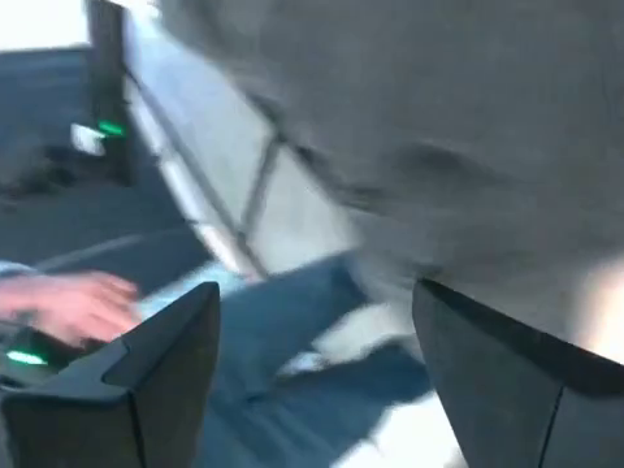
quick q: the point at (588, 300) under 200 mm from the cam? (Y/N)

Y

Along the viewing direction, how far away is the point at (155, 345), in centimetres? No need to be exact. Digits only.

7

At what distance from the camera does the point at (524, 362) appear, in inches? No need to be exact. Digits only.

3

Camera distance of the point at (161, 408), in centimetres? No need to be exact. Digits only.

7

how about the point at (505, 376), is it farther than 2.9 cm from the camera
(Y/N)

Y

